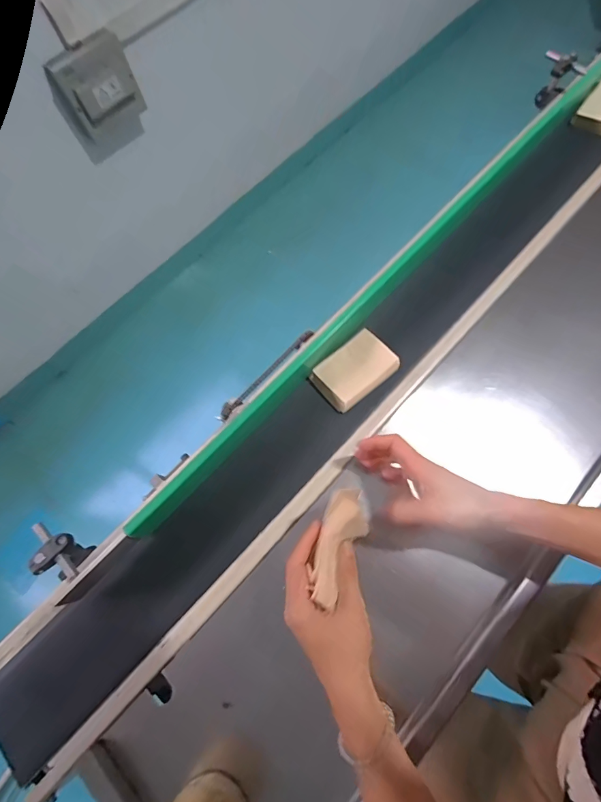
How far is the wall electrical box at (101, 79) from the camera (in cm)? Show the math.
Edges: (64, 50), (111, 129)
Physical size ~ 25.1 cm
Apparent size = sqrt((111 - 64)**2 + (129 - 50)**2) = 92 px
Focal length ~ 380 px
Depth = focal length * physical size / apparent size = 380 * 25.1 / 92 = 103.7 cm
